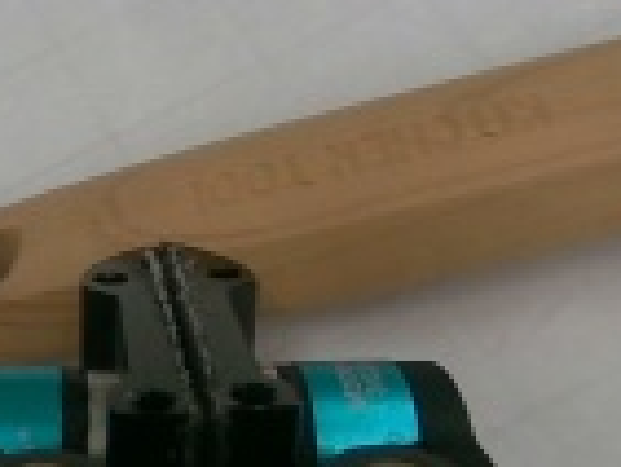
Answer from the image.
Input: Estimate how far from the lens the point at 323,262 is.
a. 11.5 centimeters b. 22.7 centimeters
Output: a
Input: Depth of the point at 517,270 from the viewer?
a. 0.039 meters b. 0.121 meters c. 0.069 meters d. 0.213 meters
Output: b
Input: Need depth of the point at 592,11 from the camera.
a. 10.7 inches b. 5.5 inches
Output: b
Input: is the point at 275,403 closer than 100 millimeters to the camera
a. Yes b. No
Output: a
